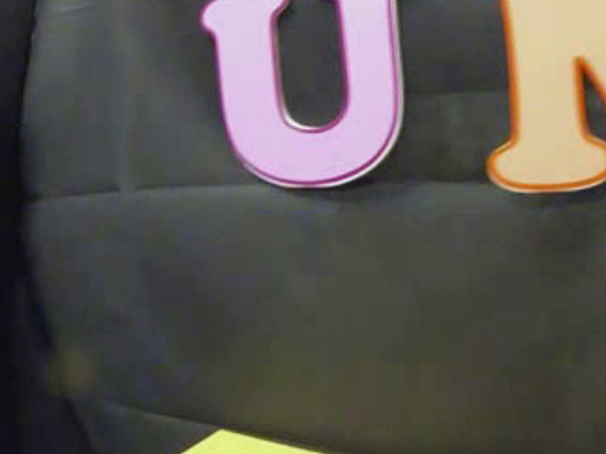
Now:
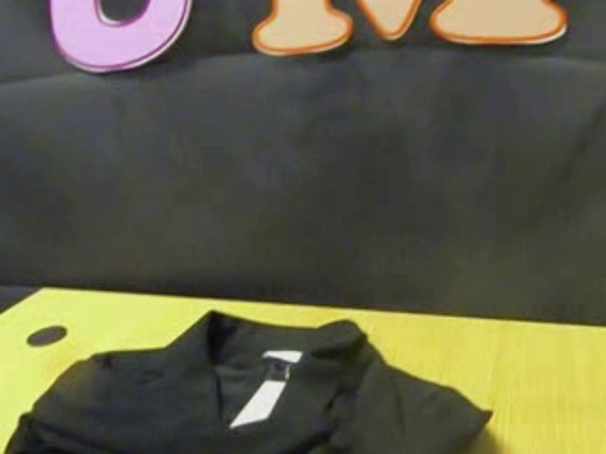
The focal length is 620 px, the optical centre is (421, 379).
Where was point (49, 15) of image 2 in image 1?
[222, 110]
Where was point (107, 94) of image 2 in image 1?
[300, 215]
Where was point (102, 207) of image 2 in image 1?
[296, 348]
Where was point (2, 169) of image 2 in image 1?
[173, 288]
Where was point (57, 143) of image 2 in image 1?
[240, 268]
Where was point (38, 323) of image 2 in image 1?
out of view
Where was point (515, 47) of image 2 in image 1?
out of view
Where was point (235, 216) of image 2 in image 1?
[462, 379]
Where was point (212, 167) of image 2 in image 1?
[436, 319]
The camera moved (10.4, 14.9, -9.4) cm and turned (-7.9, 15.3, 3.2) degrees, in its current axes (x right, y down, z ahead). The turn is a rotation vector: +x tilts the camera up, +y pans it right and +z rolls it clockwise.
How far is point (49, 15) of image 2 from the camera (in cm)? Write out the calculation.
In image 1: (222, 110)
Lens distortion: too large to triangulate
Depth by eye ≈ 60.1 cm
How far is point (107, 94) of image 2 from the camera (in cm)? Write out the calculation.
In image 1: (300, 215)
Lens distortion: too large to triangulate
Depth by eye ≈ 67.1 cm
